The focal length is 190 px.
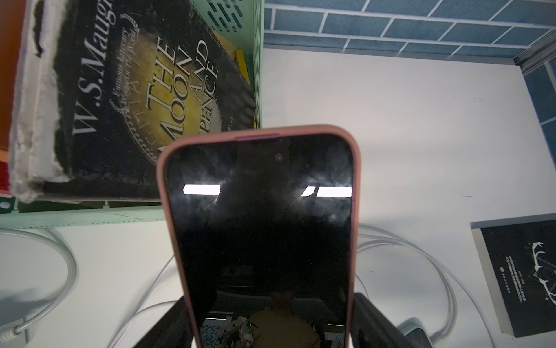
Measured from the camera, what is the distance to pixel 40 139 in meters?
0.084

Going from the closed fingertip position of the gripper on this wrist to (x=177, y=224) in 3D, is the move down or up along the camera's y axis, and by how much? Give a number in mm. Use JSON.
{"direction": "up", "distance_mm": 37}

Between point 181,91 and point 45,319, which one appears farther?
point 45,319

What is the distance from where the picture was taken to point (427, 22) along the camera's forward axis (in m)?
0.369

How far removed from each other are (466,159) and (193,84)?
18.40 inches

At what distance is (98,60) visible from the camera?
4.00 inches

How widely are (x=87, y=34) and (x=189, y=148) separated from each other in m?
0.092

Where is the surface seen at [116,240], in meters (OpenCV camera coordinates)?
(-0.213, 0.070, 0.267)

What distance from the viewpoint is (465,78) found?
1.313 feet

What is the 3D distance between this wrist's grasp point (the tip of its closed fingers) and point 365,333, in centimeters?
4.1

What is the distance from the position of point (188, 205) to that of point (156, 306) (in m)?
0.263

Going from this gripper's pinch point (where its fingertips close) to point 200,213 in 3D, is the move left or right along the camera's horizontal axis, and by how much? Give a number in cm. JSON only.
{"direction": "left", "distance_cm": 2.6}

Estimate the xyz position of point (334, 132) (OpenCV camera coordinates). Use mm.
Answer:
(20, -16, 63)

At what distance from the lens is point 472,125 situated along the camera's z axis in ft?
1.231

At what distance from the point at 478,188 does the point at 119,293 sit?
588mm

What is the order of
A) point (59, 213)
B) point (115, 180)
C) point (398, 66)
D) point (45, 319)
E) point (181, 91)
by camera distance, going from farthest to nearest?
point (398, 66) > point (45, 319) > point (59, 213) > point (181, 91) > point (115, 180)

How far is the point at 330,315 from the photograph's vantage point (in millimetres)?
78

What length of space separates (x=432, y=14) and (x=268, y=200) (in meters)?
0.507

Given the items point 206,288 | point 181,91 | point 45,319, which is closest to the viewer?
point 206,288

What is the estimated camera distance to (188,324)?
0.269 feet

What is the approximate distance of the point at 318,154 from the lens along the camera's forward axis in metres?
0.065

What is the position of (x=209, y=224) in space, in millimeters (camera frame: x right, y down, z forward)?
(-23, 13, 71)

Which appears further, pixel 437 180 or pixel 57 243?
pixel 437 180

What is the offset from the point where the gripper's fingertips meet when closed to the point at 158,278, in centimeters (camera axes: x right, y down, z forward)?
(-15.2, 6.6, 16.5)

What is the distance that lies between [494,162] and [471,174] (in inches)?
2.36

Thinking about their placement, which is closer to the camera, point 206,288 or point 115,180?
point 206,288

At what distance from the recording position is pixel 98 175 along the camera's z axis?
0.107 metres
